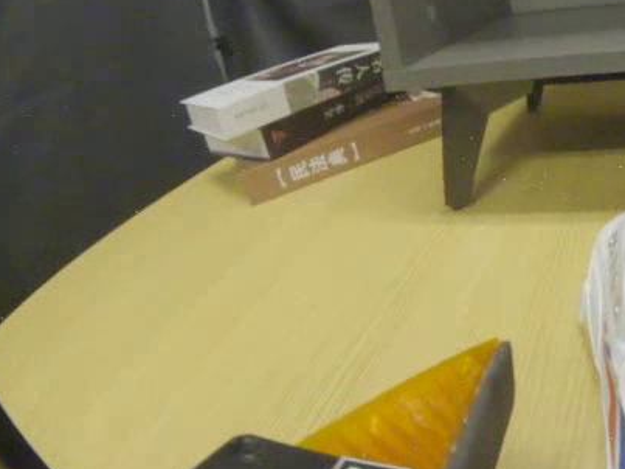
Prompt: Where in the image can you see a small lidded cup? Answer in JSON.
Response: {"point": null}

